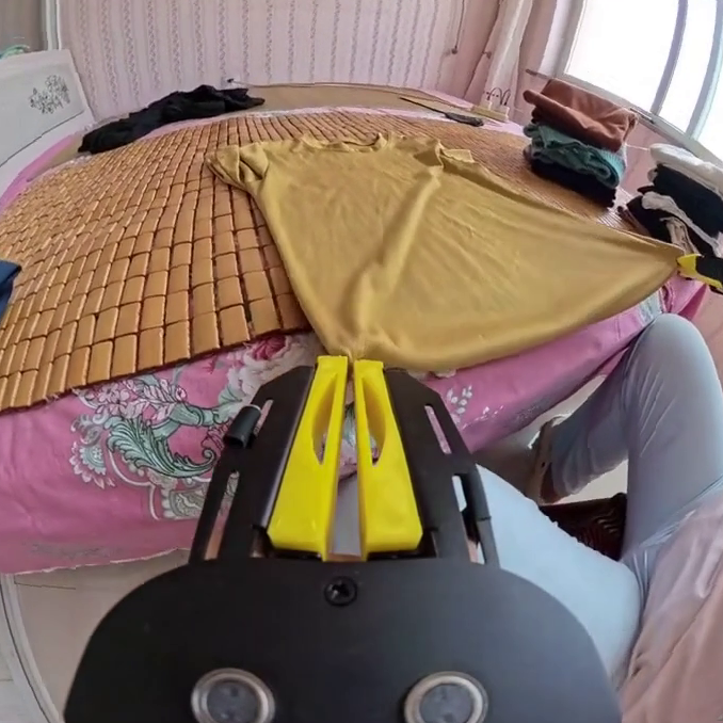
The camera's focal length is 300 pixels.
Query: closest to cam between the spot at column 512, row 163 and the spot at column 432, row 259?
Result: the spot at column 432, row 259
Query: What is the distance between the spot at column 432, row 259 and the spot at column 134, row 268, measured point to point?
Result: ~358 mm
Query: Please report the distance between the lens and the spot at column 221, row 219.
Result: ~347 mm
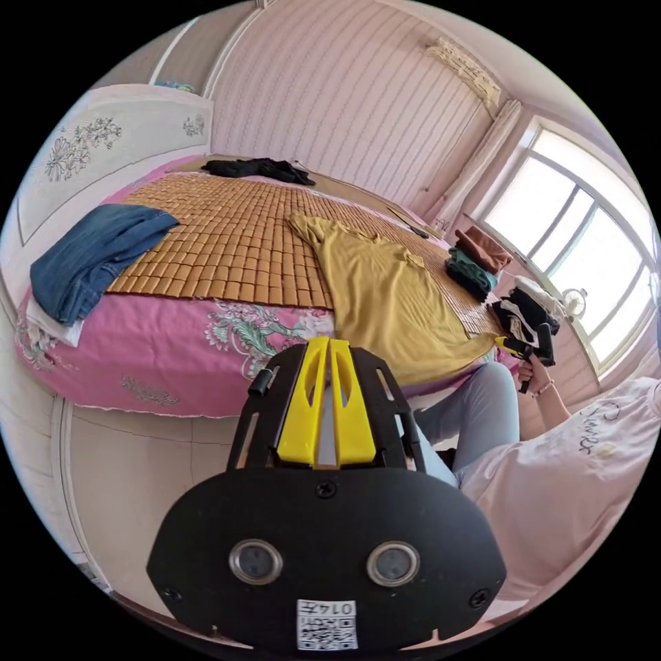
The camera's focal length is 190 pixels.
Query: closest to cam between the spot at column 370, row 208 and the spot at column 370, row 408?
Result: the spot at column 370, row 408
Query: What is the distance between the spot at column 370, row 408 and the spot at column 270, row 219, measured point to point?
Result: ~643 mm
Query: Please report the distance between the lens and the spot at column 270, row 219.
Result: ~531 mm
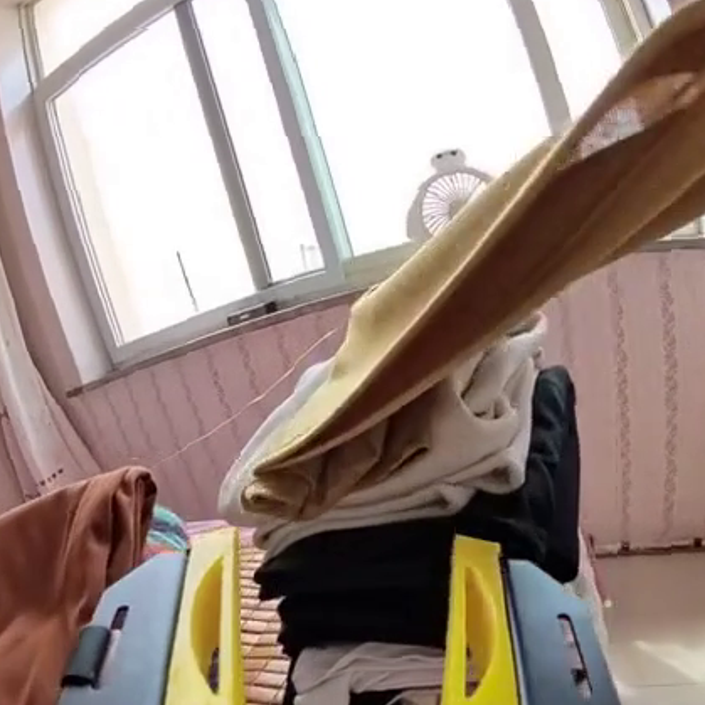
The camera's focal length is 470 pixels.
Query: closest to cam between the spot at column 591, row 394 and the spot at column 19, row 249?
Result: the spot at column 591, row 394
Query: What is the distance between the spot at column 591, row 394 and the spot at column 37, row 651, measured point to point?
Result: ~1431 mm
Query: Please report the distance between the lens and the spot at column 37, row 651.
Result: ~328 mm
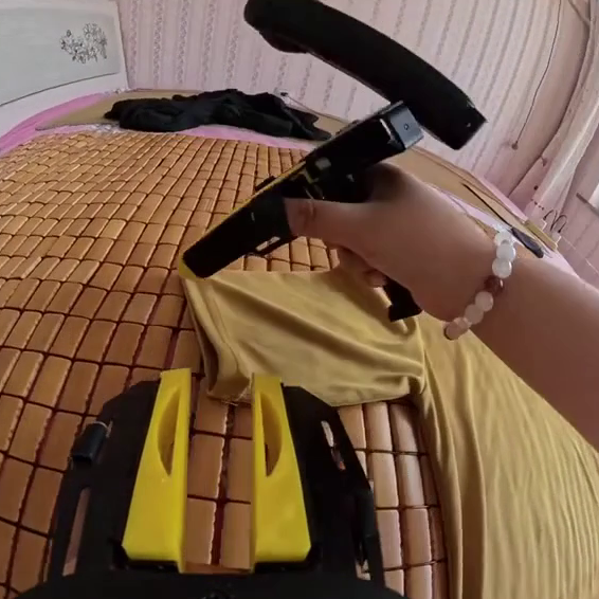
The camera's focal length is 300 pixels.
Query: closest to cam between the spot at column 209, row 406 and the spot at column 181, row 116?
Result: the spot at column 209, row 406
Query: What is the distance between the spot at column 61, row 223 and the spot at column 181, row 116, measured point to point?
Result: ~611 mm
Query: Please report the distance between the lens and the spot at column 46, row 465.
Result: ~119 mm
